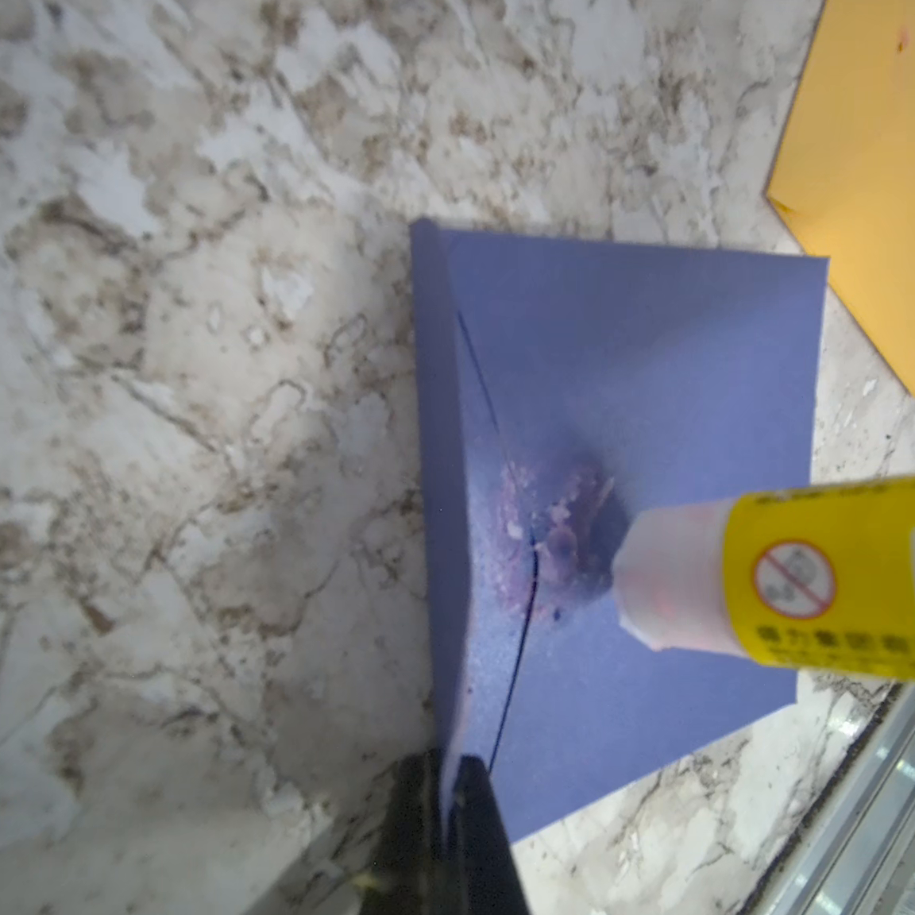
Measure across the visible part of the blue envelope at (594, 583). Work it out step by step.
Actual size ~ 10.6 cm
Edges: (578, 811), (619, 243)
Size in the image = sqrt((619 - 578)**2 + (811 - 243)**2) = 569 px
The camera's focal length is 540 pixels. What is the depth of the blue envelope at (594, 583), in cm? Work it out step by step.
Distance = focal length * actual size / size in the image = 540 * 10.6 / 569 = 10.1 cm
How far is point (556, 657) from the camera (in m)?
0.100
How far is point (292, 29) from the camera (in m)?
0.076
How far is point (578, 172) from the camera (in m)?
0.104
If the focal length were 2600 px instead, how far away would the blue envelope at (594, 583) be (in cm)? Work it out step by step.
Distance = focal length * actual size / size in the image = 2600 * 10.6 / 569 = 48.4 cm
